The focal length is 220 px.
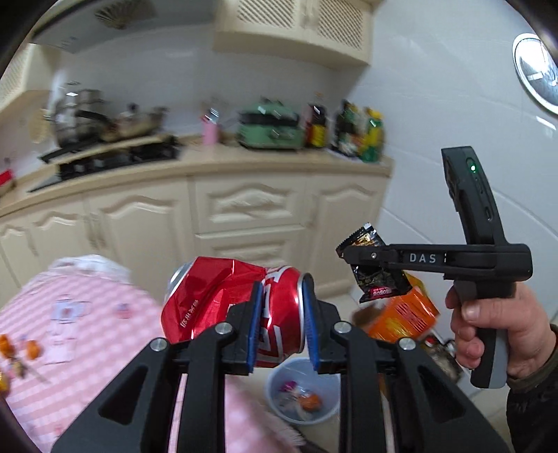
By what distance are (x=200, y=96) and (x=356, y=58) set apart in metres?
0.836

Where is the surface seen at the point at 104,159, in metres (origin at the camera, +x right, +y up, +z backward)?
(-0.658, 0.274, -0.559)

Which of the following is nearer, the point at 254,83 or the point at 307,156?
the point at 307,156

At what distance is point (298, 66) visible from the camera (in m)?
0.973

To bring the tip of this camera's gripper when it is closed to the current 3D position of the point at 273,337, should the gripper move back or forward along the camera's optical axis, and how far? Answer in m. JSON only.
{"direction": "back", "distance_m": 0.035}

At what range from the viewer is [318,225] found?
2.880 ft

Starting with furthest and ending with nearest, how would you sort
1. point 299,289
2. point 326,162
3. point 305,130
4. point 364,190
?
1. point 305,130
2. point 364,190
3. point 326,162
4. point 299,289

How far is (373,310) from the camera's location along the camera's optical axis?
998 millimetres

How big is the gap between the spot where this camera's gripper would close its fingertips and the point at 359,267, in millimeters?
89

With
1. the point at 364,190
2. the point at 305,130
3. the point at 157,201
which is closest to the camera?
the point at 157,201

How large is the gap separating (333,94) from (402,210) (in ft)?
2.762

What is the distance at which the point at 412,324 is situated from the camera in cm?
73.2

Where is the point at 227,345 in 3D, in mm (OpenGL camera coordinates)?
(-20, -41, -70)

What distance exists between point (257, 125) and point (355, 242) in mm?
700

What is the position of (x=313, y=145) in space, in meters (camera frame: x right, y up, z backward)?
(0.154, 0.426, -0.974)

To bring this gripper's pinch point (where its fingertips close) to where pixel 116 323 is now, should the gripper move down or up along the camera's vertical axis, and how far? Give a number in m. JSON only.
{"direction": "down", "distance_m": 0.084}

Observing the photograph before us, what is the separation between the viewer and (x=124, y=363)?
0.159 meters

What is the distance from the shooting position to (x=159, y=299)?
0.810 metres

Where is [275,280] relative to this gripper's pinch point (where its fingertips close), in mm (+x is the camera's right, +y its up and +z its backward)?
(-3, 9, 16)

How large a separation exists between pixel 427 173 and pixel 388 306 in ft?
1.902

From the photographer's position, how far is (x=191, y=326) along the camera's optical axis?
114mm

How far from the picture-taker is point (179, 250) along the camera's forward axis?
72.6 cm

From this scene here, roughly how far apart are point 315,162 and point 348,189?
20.1 cm

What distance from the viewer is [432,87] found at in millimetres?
538

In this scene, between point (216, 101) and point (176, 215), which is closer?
point (176, 215)

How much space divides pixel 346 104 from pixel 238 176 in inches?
25.17

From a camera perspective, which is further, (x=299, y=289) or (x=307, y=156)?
(x=307, y=156)
